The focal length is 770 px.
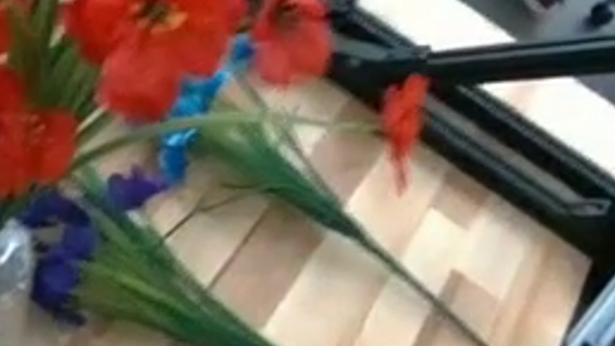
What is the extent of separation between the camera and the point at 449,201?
0.599 metres

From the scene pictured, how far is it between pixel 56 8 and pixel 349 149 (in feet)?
1.332

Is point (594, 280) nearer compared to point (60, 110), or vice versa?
point (60, 110)

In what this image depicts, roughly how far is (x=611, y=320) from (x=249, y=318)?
0.256 m

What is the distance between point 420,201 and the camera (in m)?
0.588

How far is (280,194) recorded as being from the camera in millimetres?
526

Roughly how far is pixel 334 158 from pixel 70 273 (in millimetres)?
235

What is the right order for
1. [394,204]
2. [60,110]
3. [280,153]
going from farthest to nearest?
[394,204], [280,153], [60,110]

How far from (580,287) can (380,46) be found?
0.795 ft

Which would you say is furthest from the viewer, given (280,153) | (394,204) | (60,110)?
(394,204)

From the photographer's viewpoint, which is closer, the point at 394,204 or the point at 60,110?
the point at 60,110

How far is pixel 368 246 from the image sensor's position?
531 mm

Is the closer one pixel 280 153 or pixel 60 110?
pixel 60 110

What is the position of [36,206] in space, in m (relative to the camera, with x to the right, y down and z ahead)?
(-0.153, 0.019, 0.425)

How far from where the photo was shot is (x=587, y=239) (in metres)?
0.609

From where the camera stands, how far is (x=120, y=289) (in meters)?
0.423

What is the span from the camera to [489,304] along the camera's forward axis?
553 millimetres

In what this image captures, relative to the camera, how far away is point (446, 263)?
56.2 centimetres

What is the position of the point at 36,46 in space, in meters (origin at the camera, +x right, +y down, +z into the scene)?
(-0.071, -0.033, 0.204)

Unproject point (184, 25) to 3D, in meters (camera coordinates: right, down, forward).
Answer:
(-0.030, -0.035, 0.192)

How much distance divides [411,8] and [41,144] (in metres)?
0.548

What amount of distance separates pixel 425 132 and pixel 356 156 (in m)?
0.063

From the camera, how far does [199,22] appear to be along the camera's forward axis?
7.59 inches
